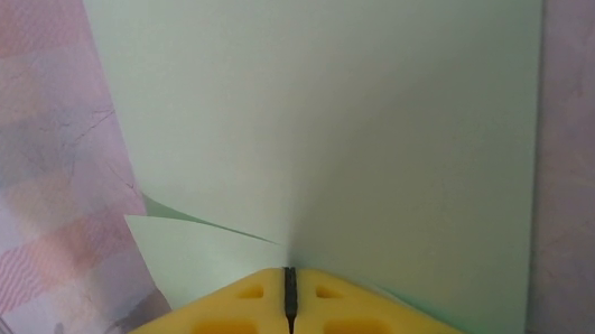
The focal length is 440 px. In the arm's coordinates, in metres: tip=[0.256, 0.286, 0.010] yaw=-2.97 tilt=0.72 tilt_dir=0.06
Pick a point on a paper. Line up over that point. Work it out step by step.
Paper: pixel (316, 27)
Where the gripper would land: (301, 285)
Offset right in the picture ~ 0.005 m
Offset up in the picture ~ 0.056 m
Picture right, in the arm's axes = (cos(yaw), sin(yaw)) = (cos(-2.97), sin(-2.97)) = (-0.985, -0.171)
Picture up, in the arm's axes = (-sin(yaw), cos(yaw)) = (0.171, -0.985)
Move = offset right * picture right + offset up * picture up = 0.005 * (-0.985, -0.171) + 0.056 * (0.171, -0.985) = (0.005, -0.056) m
Goal = tip + move = (0.256, 0.286) + (0.005, -0.056) = (0.261, 0.230) m
Length of the move = sqrt(0.005**2 + (-0.056)**2) = 0.056 m
Lined up already (within 0.02 m)? 0.056 >= 0.02, so no
